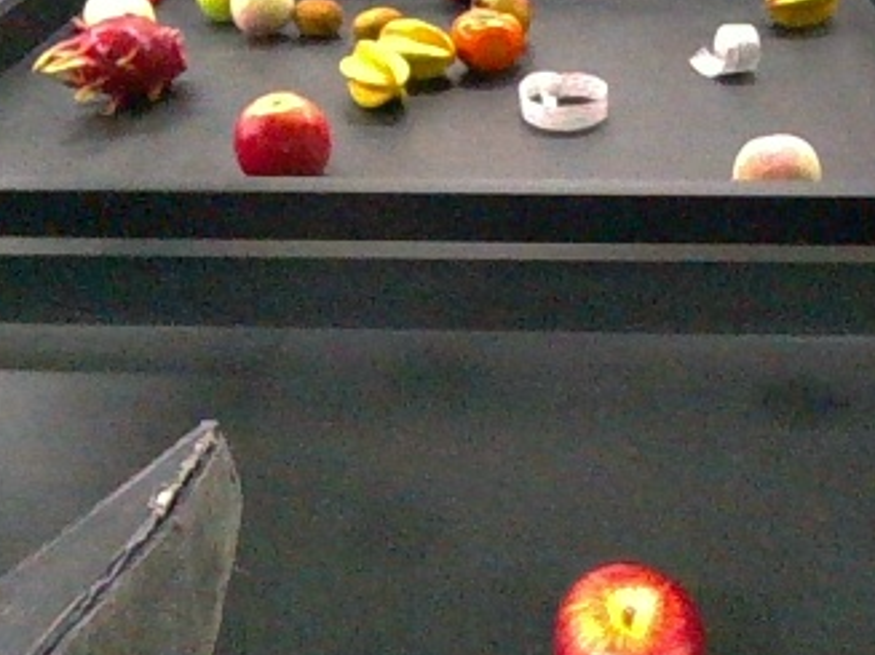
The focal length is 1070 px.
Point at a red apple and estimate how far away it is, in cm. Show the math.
Position in the image: (630, 648)
Edge pixels: (555, 649), (705, 649)
Apparent size = 705 - 555 = 150 px
Physical size ≈ 7.5 cm
Depth = focal length × physical size / apparent size = 1070 × 7.5 / 150 = 53.5 cm
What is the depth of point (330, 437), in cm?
73.9
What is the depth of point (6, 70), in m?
1.301
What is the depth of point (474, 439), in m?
0.733
